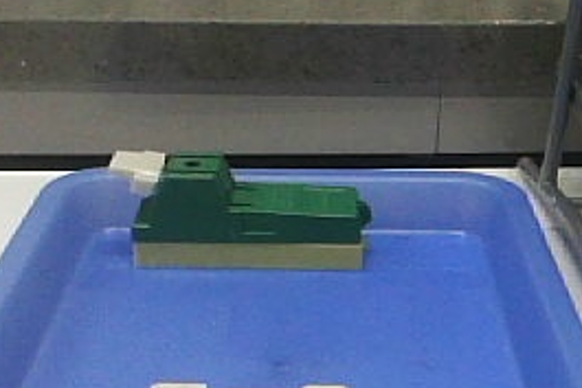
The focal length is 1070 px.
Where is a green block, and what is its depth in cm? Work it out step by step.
Pixel: (203, 218)
Endpoints: (139, 209), (370, 213)
Apparent span = √((370 - 139)² + (213 - 209)²) = 231 px
Real span ≈ 11.8 cm
Distance = focal length × real span / apparent span = 1070 × 11.8 / 231 = 54.7 cm
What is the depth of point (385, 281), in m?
0.545
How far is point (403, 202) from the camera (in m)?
0.594
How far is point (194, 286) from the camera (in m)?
0.537
